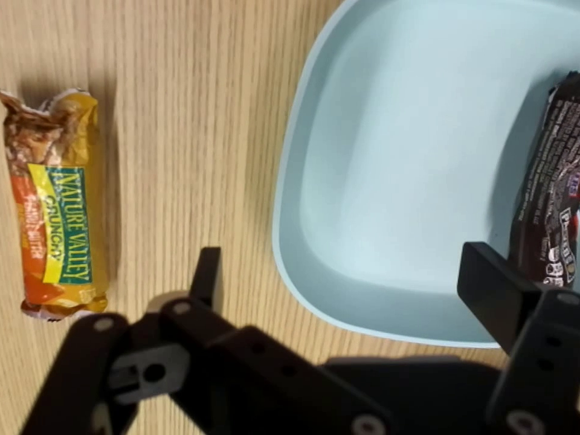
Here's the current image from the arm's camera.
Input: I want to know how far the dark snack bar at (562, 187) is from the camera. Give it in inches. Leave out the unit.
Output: 8.3
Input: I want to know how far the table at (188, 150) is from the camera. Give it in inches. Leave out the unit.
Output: 8.7
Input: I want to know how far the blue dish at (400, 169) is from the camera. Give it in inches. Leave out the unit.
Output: 9.2
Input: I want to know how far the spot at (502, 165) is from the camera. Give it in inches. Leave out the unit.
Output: 9.2
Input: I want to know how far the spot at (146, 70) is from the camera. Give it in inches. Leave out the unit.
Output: 8.0
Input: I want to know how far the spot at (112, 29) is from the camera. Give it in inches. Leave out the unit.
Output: 7.7
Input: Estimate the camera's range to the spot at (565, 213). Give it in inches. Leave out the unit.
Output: 8.7
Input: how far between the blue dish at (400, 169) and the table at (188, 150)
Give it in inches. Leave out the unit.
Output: 4.3
